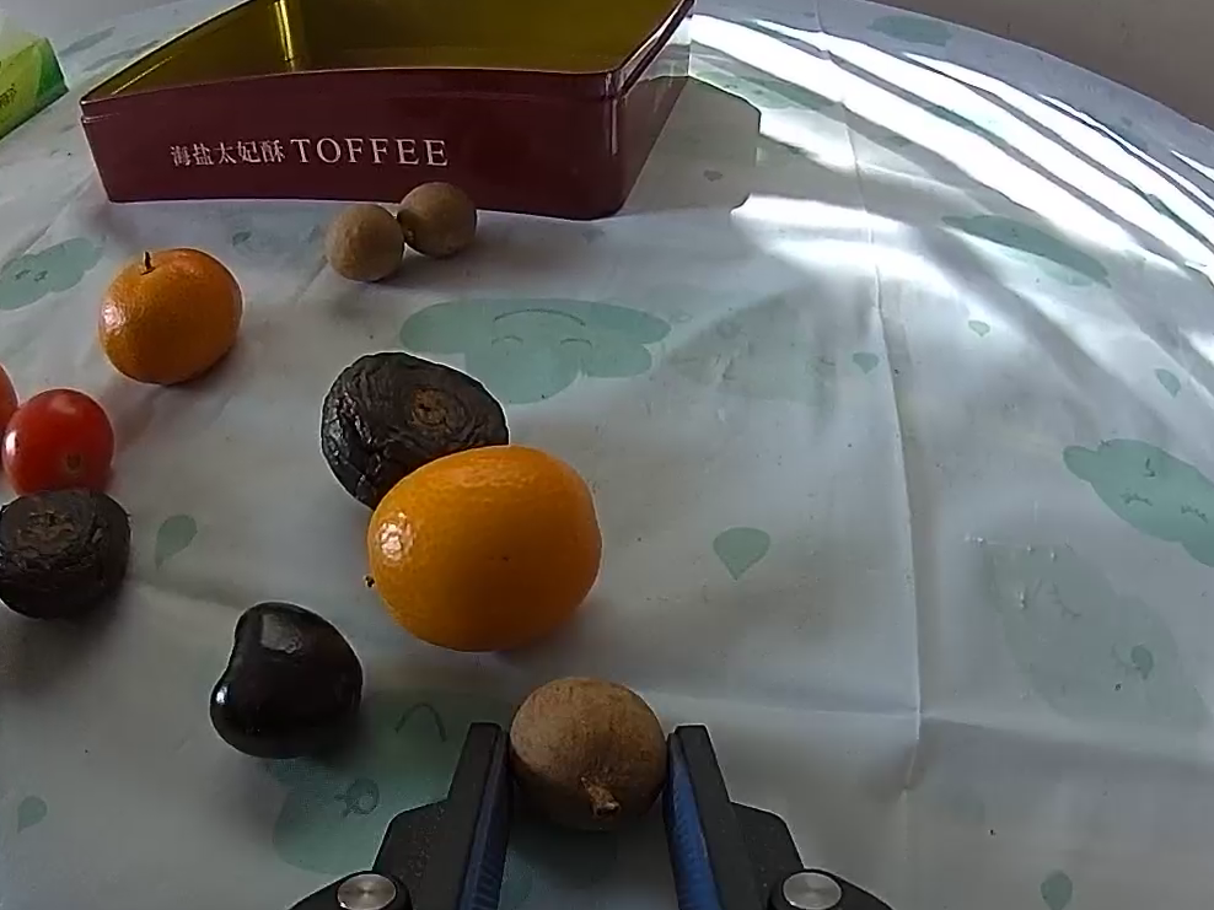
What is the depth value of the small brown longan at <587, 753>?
Roughly 10.9 centimeters
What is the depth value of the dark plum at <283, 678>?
Roughly 11.8 centimeters
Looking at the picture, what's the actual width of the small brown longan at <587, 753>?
Roughly 2.4 centimeters
